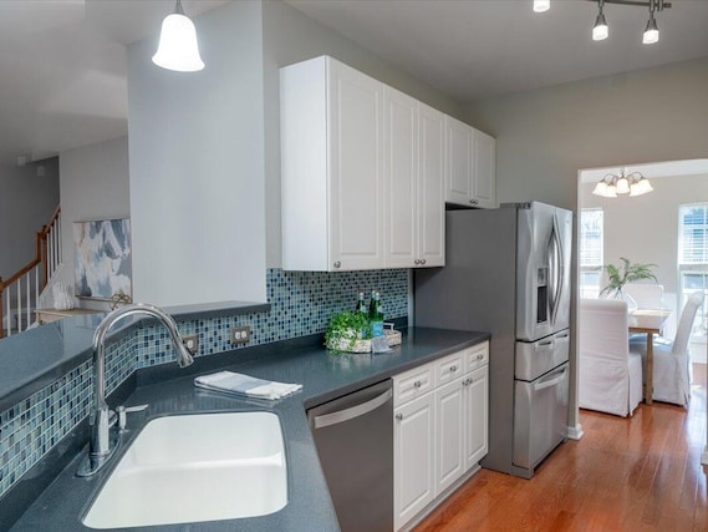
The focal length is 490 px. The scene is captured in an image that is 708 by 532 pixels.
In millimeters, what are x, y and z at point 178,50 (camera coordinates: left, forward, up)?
(601, 1669, 737)

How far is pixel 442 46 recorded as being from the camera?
304 cm

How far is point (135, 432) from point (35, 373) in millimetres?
482

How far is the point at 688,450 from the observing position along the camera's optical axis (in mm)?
3441

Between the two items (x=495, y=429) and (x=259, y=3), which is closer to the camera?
(x=259, y=3)

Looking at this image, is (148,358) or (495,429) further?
(495,429)

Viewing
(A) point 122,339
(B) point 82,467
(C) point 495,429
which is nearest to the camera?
(B) point 82,467

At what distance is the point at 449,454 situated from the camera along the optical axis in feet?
8.80

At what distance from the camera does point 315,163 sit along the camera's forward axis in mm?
2321

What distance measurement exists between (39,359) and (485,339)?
250cm

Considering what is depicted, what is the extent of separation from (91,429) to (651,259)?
23.2 feet

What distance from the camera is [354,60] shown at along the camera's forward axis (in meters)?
2.99

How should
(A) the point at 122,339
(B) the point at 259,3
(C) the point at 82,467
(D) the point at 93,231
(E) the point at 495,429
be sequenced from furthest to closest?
(D) the point at 93,231 → (E) the point at 495,429 → (B) the point at 259,3 → (A) the point at 122,339 → (C) the point at 82,467

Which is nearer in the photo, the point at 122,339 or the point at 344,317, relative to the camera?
the point at 122,339

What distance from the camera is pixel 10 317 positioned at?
21.1ft

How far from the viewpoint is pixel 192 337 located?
209 cm

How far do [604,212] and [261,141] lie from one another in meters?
6.10

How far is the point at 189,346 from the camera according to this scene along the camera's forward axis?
2078 millimetres

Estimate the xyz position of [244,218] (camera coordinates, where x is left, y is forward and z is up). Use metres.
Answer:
(0.55, 2.46, 0.24)

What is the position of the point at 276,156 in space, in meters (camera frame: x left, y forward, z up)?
(0.39, 2.44, 0.55)

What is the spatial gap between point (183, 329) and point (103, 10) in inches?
69.1

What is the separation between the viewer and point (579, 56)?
320cm

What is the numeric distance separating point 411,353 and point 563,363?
160 centimetres
